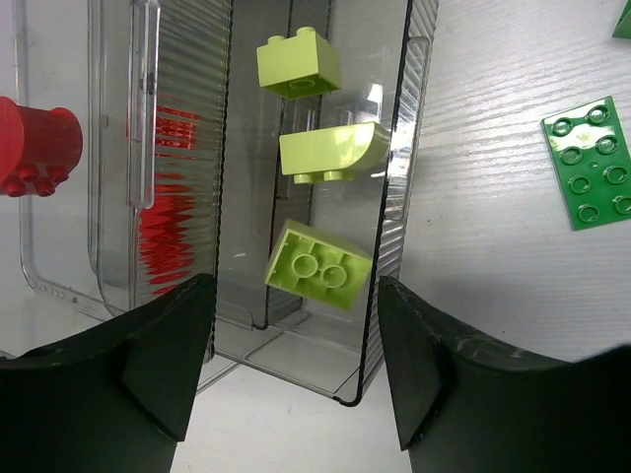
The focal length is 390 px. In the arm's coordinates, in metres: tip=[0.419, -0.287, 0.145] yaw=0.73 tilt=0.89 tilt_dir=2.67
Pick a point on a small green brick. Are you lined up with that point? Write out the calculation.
Small green brick: at (586, 138)
Going straight down, the gripper lands at: (338, 267)
Error right in the image ≈ 0.114 m
Error up in the image ≈ 0.067 m
Image right, in the arm's axes = (cos(yaw), sin(yaw)) = (cos(0.73), sin(0.73)) = (0.745, 0.667)
Image up, in the arm's axes = (-sin(yaw), cos(yaw)) = (-0.667, 0.745)
Move = error right · image right + error up · image up = 0.114 · (0.745, 0.667) + 0.067 · (-0.667, 0.745) = (0.040, 0.126) m
Goal = tip + move = (0.419, -0.287) + (0.040, 0.126) = (0.459, -0.161) m
Length of the move = √(0.040² + 0.126²) = 0.132 m
Lined up (within 0.02 m)? 0.132 ≥ 0.02, so no
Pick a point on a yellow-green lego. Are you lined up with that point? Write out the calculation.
Yellow-green lego: at (299, 66)
Going straight down, the gripper lands at: (338, 267)
Error right in the image ≈ -0.015 m
Error up in the image ≈ 0.095 m
Image right, in the arm's axes = (cos(yaw), sin(yaw)) = (cos(0.73), sin(0.73)) = (0.745, 0.667)
Image up, in the arm's axes = (-sin(yaw), cos(yaw)) = (-0.667, 0.745)
Move = error right · image right + error up · image up = -0.015 · (0.745, 0.667) + 0.095 · (-0.667, 0.745) = (-0.075, 0.061) m
Goal = tip + move = (0.419, -0.287) + (-0.075, 0.061) = (0.344, -0.226) m
Length of the move = √((-0.075)² + 0.061²) = 0.097 m
Lined up (within 0.02 m)? 0.097 ≥ 0.02, so no
